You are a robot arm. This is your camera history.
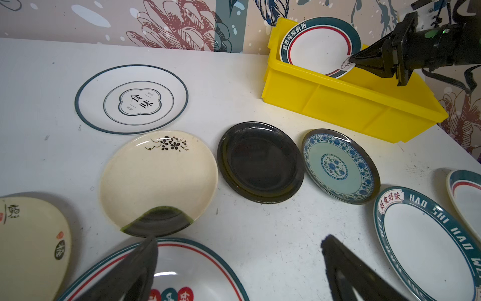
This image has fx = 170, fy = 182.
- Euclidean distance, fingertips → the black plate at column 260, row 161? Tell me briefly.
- Around 21.0 centimetres to the black plate at column 260, row 161.
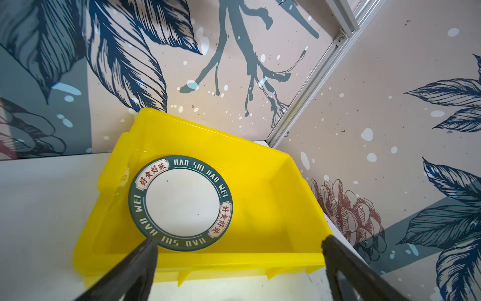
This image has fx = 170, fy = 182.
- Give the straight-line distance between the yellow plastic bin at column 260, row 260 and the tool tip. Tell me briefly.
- approx 14.5 centimetres
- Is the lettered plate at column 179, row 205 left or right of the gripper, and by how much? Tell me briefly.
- About 10.2 centimetres left, I think.
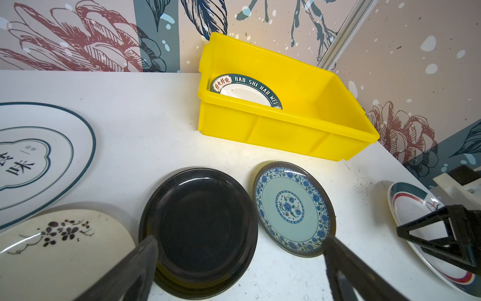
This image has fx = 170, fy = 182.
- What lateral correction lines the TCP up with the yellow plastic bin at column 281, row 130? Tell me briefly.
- 8.4 centimetres right, more or less.
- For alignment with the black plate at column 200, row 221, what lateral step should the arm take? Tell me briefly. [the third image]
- Around 5.2 centimetres left.
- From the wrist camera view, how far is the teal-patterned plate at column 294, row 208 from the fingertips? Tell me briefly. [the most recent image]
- Something like 22.7 centimetres.
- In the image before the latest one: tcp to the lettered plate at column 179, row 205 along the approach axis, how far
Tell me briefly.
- Something like 16.2 centimetres.
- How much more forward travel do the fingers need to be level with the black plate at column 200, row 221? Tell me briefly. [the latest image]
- Roughly 10.6 centimetres ahead of the tips.
